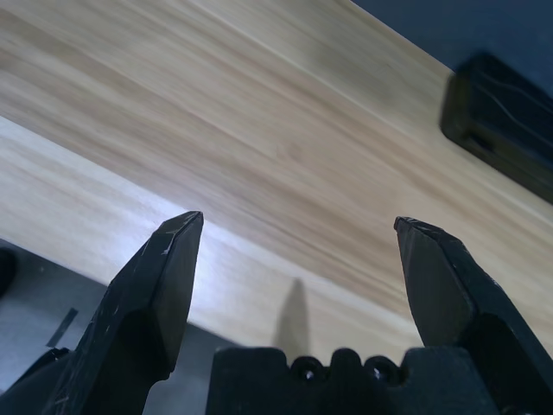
<question>Please tell me the depth of the spot at pixel 40,153 as seen from the camera.</question>
<answer>0.18 m</answer>
<question>Say how far the spot at pixel 32,35 is from the spot at pixel 218,135.</question>
<answer>0.12 m</answer>
<question>What's the distance from my viewpoint to the spot at pixel 378,15?</question>
<answer>0.30 m</answer>
<question>Give me the direct distance from the spot at pixel 132,290 to the spot at pixel 378,15.</question>
<answer>0.32 m</answer>
